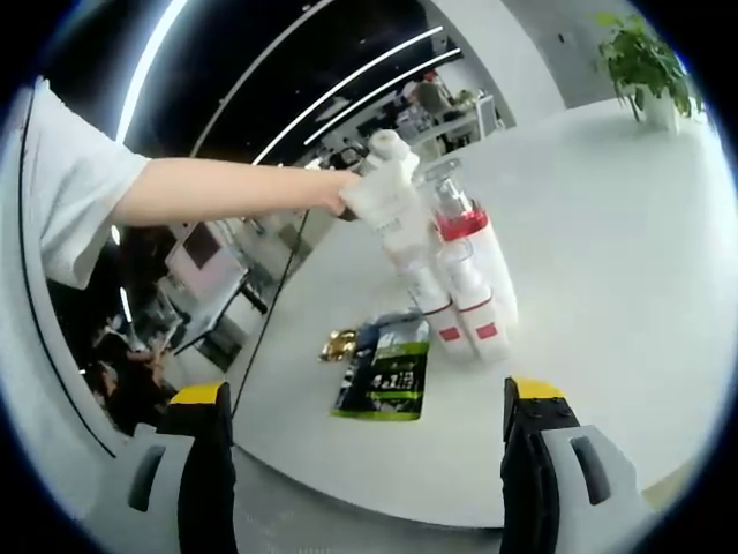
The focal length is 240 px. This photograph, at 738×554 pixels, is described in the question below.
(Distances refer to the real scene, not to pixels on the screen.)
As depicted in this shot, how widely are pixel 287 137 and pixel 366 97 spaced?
67.27 inches

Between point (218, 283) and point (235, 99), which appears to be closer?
point (218, 283)

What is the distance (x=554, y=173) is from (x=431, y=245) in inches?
15.92

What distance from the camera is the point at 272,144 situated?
4.066 m

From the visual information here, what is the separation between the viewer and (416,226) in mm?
189

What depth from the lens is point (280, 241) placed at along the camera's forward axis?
11.878 feet

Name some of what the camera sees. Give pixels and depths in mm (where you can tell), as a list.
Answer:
- round white table [623,289]
- skincare tubes [471,289]: 152 mm

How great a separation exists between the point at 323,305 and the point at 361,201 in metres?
0.353

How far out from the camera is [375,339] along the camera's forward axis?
0.319m

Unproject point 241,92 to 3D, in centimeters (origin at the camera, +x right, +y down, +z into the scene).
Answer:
(-171.1, -253.7, 231.9)

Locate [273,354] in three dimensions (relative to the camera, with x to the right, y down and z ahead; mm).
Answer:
(-193, 163, 470)

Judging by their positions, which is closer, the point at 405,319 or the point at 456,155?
the point at 405,319

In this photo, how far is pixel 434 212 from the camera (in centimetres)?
17.5

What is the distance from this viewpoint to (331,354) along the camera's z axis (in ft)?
1.167

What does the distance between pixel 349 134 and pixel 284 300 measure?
4.505 m

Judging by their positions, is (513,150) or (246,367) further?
(513,150)

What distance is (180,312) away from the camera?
3.969 ft

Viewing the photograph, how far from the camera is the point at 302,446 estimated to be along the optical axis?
23.8cm
